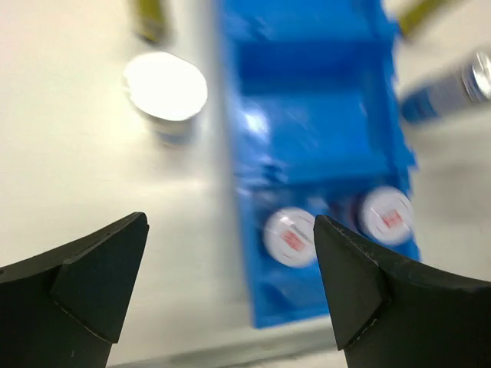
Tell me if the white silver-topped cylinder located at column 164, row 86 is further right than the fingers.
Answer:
no
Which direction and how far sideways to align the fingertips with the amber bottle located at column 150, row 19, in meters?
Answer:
0.101 meters to the left or so.
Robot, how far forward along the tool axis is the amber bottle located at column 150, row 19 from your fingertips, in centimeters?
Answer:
The amber bottle located at column 150, row 19: 29.2 centimeters.
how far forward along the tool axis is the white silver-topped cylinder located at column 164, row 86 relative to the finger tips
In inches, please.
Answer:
Around 5.5 inches forward.
